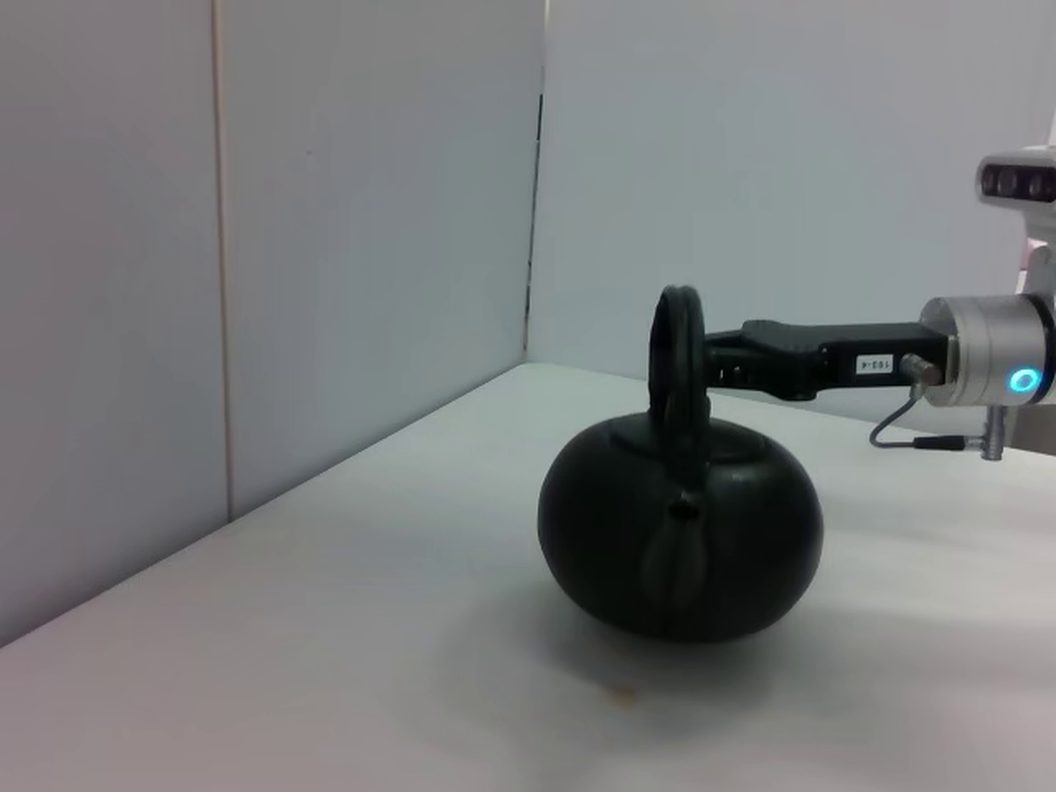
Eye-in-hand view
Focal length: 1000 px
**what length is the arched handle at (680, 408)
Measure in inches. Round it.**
4 inches.

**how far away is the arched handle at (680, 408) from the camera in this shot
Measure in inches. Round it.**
18 inches.

